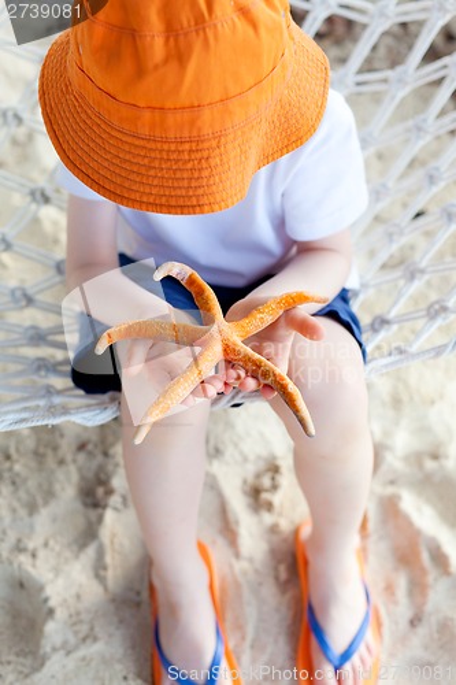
Say the depth of the hat brim. No need to be exact.
Answer: Approximately 97cm
What's the z-distance of the blue shorts from the camera? No need to be exact.
Answer: Approximately 122cm
Tell me the distance from the viewpoint to the white t-shirt. No need to be exact.
Answer: Approximately 118cm
